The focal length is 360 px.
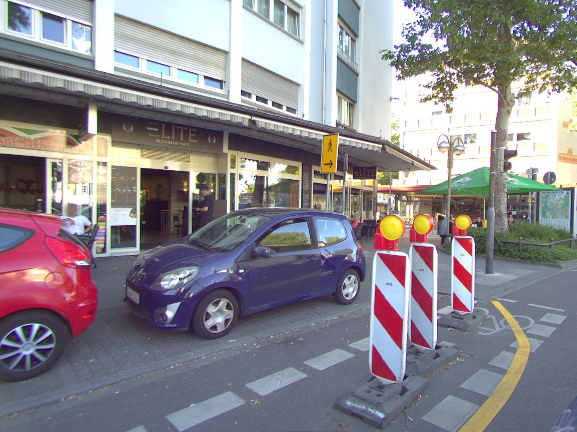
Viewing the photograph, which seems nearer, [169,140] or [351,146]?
[169,140]

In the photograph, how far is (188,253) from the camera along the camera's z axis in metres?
4.32

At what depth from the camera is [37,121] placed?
7.90 metres

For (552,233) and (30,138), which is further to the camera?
(552,233)

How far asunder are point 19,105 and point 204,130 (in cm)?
412

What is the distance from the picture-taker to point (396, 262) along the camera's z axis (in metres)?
9.47

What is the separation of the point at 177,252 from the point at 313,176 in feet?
33.6

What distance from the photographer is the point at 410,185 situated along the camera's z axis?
104 feet

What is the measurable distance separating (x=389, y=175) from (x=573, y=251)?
154 feet

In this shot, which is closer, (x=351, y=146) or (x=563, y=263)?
(x=563, y=263)

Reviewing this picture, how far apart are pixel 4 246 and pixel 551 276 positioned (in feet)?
32.0

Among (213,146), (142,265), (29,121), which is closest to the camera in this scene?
(142,265)

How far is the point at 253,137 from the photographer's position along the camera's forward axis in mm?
11506

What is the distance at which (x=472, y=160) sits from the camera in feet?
102

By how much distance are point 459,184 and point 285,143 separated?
24.3 feet

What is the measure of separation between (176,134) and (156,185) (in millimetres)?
9467

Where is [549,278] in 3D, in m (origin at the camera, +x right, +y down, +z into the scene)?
(5.84, 1.35, 7.76)

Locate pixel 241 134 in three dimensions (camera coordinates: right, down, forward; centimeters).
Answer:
(-144, -244, 1110)

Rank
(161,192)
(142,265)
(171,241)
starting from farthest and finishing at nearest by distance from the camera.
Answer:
(161,192)
(171,241)
(142,265)

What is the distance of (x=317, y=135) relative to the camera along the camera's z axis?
10160 millimetres

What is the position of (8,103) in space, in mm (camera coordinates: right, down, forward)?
(-5709, -2214, 7579)

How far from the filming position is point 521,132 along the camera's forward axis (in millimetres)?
32539

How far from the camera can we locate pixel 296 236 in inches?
254
